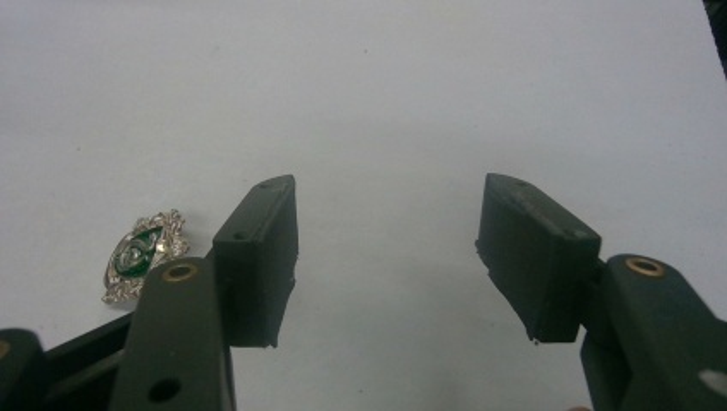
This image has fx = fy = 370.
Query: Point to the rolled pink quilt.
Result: Not in this picture
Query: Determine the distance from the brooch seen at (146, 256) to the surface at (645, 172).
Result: 191 millimeters
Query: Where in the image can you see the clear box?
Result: No clear box in this image
